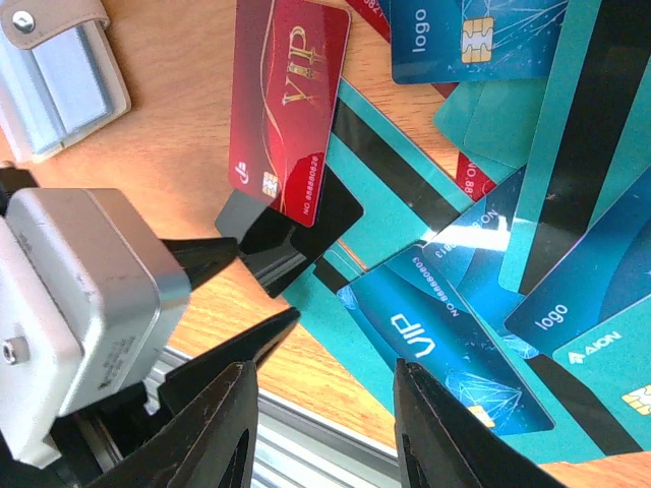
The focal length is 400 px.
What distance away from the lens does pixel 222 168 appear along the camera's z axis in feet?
0.660

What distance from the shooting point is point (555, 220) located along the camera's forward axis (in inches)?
4.57

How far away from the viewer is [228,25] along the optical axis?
165mm

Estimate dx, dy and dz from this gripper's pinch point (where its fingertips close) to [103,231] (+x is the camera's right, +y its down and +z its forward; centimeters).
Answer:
(-5.6, -3.6, 0.5)

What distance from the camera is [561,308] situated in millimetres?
126

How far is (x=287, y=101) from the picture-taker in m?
0.161

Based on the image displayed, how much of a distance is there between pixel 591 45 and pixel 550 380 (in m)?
0.107

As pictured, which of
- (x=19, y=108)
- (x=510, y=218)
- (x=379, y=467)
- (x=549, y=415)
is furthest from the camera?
(x=19, y=108)

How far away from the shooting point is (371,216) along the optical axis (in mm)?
159

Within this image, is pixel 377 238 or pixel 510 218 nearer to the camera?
pixel 510 218

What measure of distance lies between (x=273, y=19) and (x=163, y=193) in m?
0.131

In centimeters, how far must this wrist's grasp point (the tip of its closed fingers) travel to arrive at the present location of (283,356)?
14.5

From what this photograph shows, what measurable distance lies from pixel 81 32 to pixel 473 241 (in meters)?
0.227

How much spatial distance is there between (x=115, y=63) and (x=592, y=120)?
0.728 feet

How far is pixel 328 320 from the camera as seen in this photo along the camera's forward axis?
0.650ft

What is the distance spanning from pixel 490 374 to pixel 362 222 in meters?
0.077

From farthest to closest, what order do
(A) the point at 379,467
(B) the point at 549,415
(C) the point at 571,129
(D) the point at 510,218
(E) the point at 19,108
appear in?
1. (E) the point at 19,108
2. (A) the point at 379,467
3. (B) the point at 549,415
4. (D) the point at 510,218
5. (C) the point at 571,129

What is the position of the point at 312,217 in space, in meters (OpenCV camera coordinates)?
(-0.004, -0.011, 0.176)

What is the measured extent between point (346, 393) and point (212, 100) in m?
0.164

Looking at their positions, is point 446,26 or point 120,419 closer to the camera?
point 446,26

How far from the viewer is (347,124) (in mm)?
150

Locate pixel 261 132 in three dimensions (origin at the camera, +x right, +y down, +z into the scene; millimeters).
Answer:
(-27, -48, 175)

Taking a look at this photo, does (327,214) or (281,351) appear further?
(281,351)

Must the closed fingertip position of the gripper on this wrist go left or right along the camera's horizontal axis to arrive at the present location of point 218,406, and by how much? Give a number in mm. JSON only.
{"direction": "left", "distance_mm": 19}

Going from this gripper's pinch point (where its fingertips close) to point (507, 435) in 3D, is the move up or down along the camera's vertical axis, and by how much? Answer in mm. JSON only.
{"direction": "down", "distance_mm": 45}

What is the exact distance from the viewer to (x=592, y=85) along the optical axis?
0.322 feet

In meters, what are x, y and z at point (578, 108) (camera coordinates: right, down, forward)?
(0.066, -0.034, 0.102)
